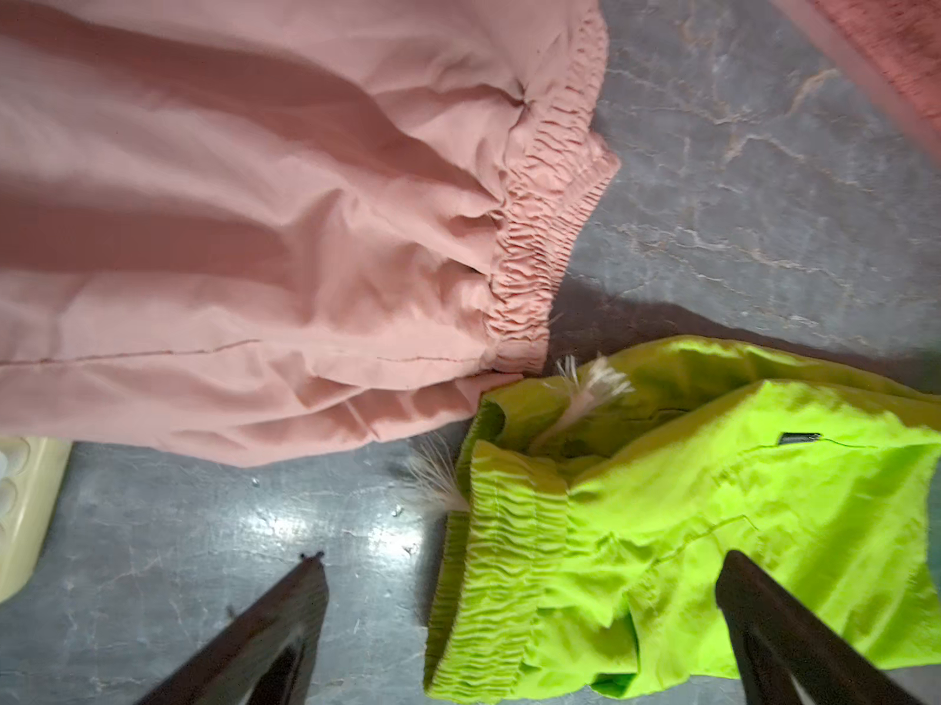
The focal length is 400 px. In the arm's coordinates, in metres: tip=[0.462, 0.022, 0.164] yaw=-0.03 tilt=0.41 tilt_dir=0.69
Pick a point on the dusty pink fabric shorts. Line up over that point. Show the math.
Dusty pink fabric shorts: pixel (282, 197)
Where the gripper would land: (444, 404)
Gap right in the picture ≈ -0.062 m
Gap up in the picture ≈ 0.093 m
Picture right, in the arm's axes = (cos(yaw), sin(yaw)) = (cos(-0.03), sin(-0.03)) = (1.000, -0.030)
Picture up, in the arm's axes = (-sin(yaw), cos(yaw)) = (0.030, 1.000)
Move = gap right · picture right + gap up · picture up = -0.062 · (1.000, -0.030) + 0.093 · (0.030, 1.000) = (-0.059, 0.095) m
New position = tip + move = (0.462, 0.022) + (-0.059, 0.095) = (0.403, 0.117) m
Distance to move = √((-0.059)² + 0.095²) = 0.112 m
Lined up already (within 0.02 m)? 0.112 ≥ 0.02, so no
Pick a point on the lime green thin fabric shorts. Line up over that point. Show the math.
Lime green thin fabric shorts: pixel (600, 530)
Where the gripper would land: (444, 404)
Gap right in the picture ≈ 0.070 m
Gap up in the picture ≈ -0.055 m
Picture right, in the arm's axes = (cos(yaw), sin(yaw)) = (cos(-0.03), sin(-0.03)) = (1.000, -0.030)
Picture up, in the arm's axes = (-sin(yaw), cos(yaw)) = (0.030, 1.000)
Move = gap right · picture right + gap up · picture up = 0.070 · (1.000, -0.030) + (-0.055) · (0.030, 1.000) = (0.068, -0.057) m
New position = tip + move = (0.462, 0.022) + (0.068, -0.057) = (0.530, -0.035) m
Distance to move = √(0.068² + (-0.057)²) = 0.089 m
Lined up already (within 0.02 m)? 0.089 ≥ 0.02, so no
